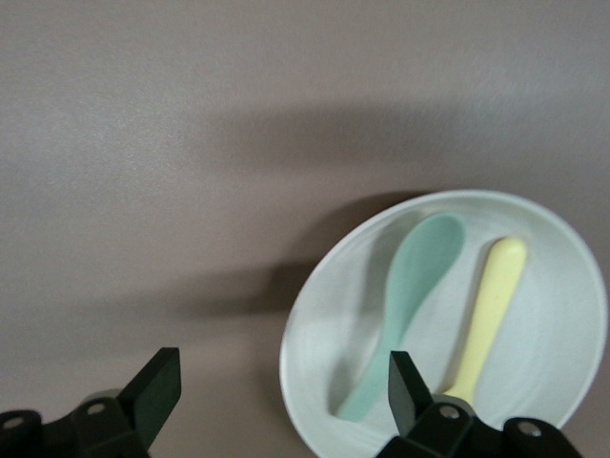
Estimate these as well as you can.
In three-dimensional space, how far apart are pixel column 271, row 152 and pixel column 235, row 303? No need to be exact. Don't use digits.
Nine centimetres.
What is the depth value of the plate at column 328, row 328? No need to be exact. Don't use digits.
Twenty-three centimetres.
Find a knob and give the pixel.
No knob in this image.
